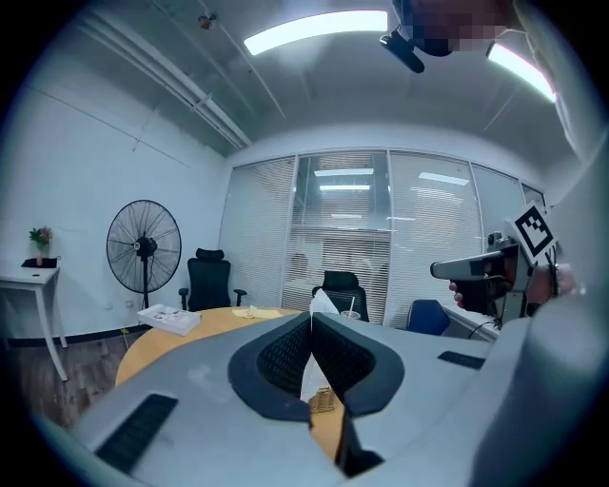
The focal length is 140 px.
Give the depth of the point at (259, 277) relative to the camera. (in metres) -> Approximately 1.591 m.
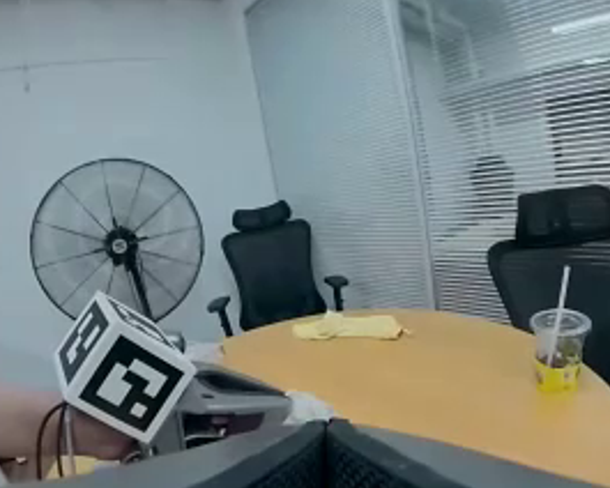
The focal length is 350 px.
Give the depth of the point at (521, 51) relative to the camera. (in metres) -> Approximately 0.963 m.
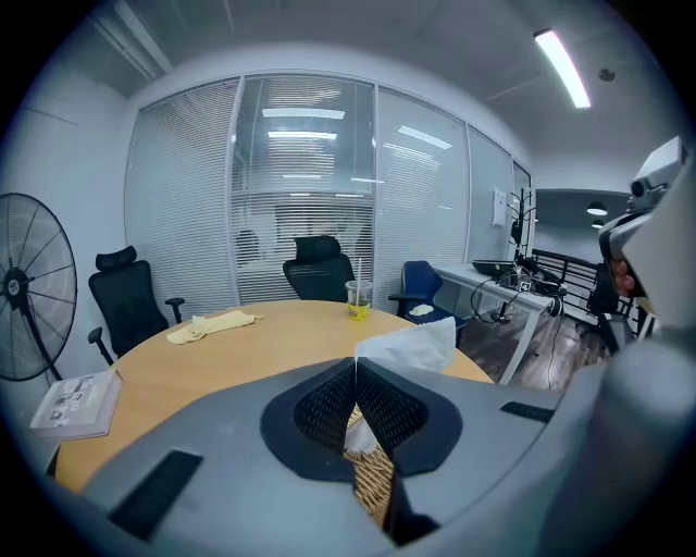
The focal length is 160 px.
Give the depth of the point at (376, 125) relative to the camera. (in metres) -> Approximately 1.029 m.
